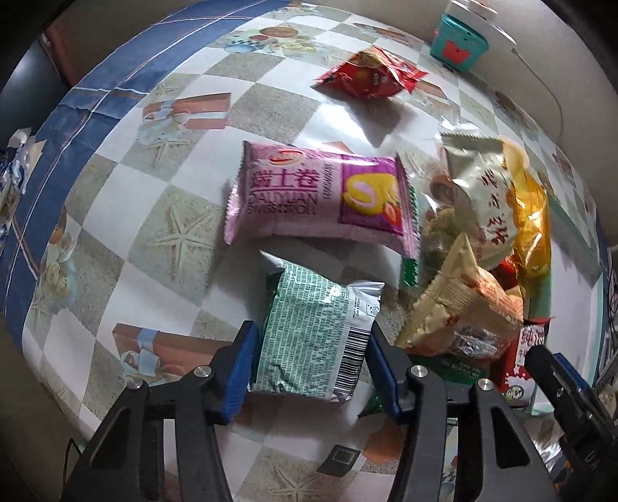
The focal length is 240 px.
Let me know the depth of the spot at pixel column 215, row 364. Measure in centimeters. about 8.1 centimeters
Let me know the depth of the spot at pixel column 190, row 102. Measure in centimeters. about 15.6 centimeters
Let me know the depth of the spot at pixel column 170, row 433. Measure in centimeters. about 10.4 centimeters
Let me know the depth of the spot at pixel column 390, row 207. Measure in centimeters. about 11.6 centimeters
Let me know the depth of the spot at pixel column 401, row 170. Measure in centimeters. about 12.9 centimeters
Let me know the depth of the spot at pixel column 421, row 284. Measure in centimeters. about 14.4 centimeters
